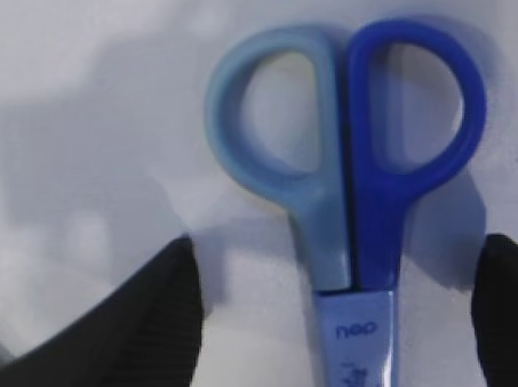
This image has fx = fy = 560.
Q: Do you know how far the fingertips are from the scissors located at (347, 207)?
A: About 1.5 centimetres.
